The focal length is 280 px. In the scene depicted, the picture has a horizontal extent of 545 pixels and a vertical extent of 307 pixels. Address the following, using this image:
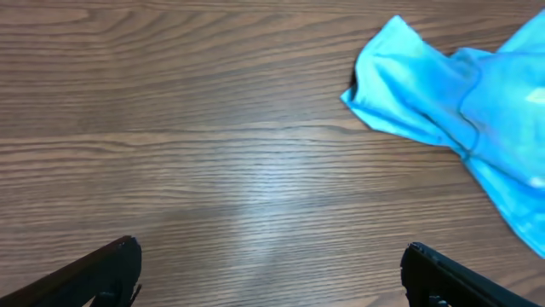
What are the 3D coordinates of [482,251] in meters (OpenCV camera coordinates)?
(0.203, 0.094, 0.266)

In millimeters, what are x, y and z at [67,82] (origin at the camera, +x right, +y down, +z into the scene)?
(-180, -63, 239)

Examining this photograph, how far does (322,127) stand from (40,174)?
0.243 metres

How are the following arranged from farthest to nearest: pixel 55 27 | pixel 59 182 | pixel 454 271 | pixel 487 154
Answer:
pixel 487 154 > pixel 55 27 > pixel 59 182 > pixel 454 271

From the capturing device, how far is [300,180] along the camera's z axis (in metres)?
0.253

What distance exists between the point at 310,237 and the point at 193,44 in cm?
21.0

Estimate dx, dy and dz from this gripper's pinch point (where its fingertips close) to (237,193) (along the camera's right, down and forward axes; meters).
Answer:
(-0.031, 0.000, 0.146)

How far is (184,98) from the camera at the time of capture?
0.252m

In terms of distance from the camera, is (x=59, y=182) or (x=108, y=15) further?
(x=108, y=15)

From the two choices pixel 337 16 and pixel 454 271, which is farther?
pixel 337 16

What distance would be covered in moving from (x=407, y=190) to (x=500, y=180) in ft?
0.336

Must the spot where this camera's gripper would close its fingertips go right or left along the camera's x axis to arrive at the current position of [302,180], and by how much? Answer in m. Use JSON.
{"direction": "right", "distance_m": 0.027}

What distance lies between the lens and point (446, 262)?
75 mm

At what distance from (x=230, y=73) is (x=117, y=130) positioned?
112 mm

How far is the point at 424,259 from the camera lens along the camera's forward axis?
0.082m

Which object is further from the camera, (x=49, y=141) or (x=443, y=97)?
(x=443, y=97)

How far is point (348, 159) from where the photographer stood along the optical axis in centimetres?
26.4

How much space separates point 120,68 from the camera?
0.249 metres

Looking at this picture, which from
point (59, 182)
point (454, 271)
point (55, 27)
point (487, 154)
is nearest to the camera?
point (454, 271)

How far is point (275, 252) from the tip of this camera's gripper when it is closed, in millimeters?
149

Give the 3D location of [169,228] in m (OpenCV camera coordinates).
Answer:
(-0.086, 0.061, 0.227)

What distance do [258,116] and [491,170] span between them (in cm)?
24.3

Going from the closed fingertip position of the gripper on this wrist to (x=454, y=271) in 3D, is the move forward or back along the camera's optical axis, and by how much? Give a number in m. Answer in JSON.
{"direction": "back", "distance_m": 0.025}

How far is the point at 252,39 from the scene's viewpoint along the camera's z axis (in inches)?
10.85

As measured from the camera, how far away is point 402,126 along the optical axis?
10.94 inches

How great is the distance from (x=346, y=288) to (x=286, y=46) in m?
0.235

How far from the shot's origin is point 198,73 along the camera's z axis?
0.259 metres
